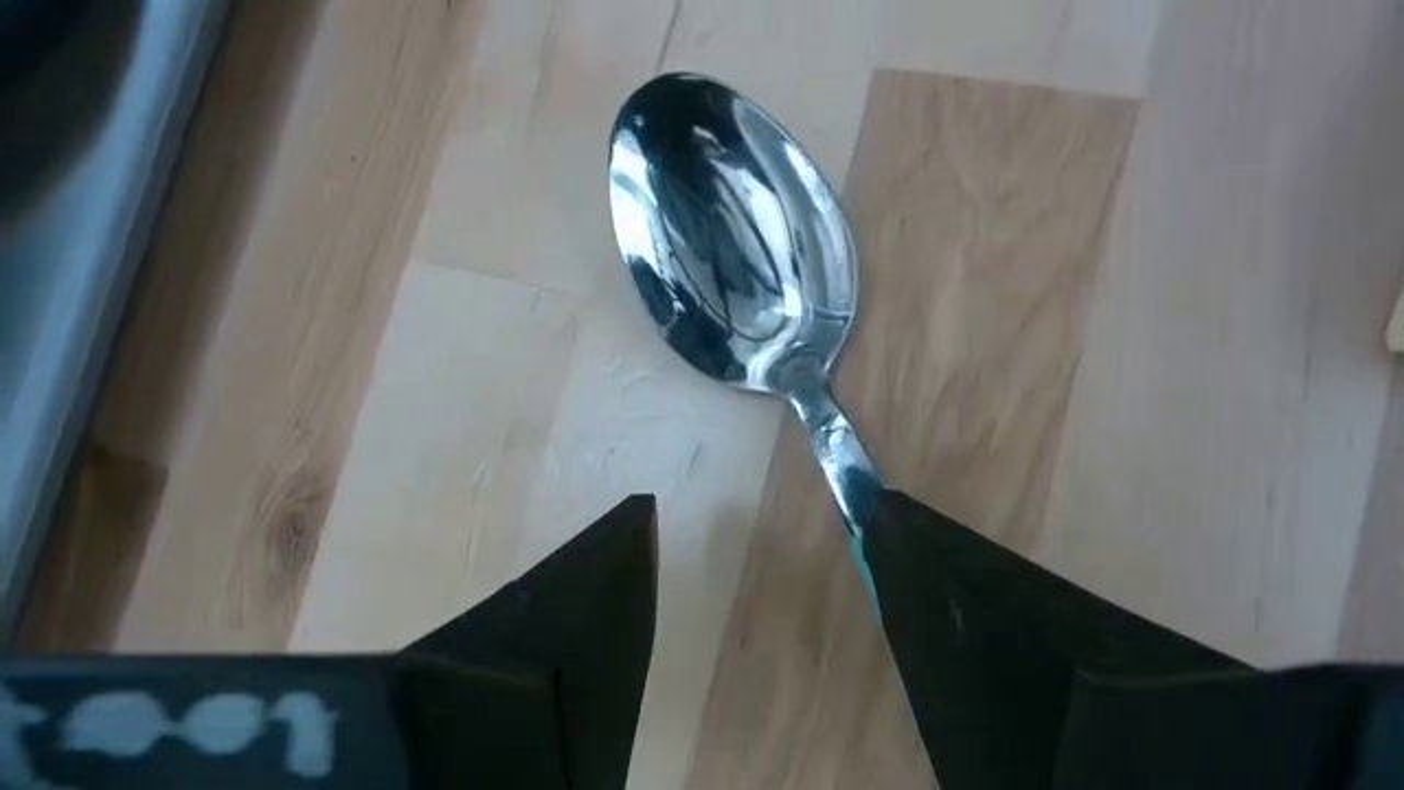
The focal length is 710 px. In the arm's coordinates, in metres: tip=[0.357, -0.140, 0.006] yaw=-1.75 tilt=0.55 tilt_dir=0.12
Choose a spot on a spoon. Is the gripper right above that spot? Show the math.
Spoon: pixel (736, 242)
Going straight down, the gripper lands at: (781, 525)
Offset right in the picture ≈ -0.006 m
Offset up in the picture ≈ 0.049 m
Picture right, in the arm's axes = (cos(yaw), sin(yaw)) = (cos(-1.75), sin(-1.75)) = (-0.178, -0.984)
Picture up, in the arm's axes = (-sin(yaw), cos(yaw)) = (0.984, -0.178)
Move = offset right × picture right + offset up × picture up = -0.006 × (-0.178, -0.984) + 0.049 × (0.984, -0.178) = (0.049, -0.003) m
Goal = tip + move = (0.357, -0.140) + (0.049, -0.003) = (0.406, -0.143) m
Distance to move = √(0.049² + (-0.003)²) = 0.049 m
Lined up (within 0.02 m)? 0.049 ≥ 0.02, so no
